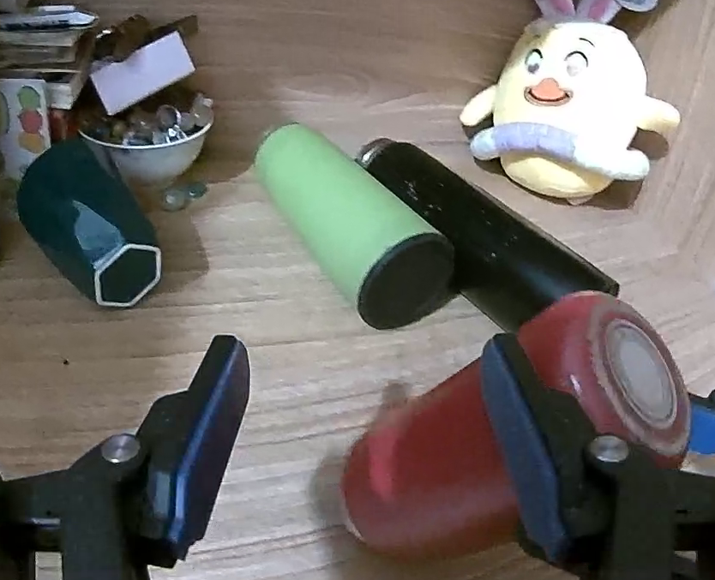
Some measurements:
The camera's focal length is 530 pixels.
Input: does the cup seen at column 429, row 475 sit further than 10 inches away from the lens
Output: nope
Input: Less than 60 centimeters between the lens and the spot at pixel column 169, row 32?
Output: yep
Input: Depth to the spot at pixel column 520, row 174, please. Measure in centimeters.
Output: Maybe 47 centimeters.
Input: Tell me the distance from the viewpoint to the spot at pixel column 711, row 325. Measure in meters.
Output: Roughly 0.36 meters.
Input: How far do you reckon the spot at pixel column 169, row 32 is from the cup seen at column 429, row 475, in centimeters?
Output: Roughly 34 centimeters in a straight line.
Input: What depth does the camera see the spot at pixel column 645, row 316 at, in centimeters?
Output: Looks like 36 centimeters.
